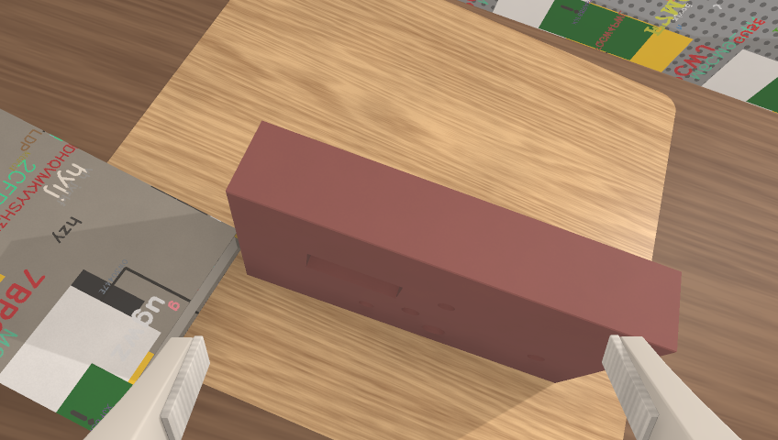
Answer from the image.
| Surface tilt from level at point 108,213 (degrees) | 0 |
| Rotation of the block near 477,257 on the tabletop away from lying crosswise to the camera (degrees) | 17 |
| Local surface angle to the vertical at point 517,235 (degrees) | 90 |
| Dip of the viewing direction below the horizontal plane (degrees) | 64 |
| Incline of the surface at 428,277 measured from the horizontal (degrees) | 90 |
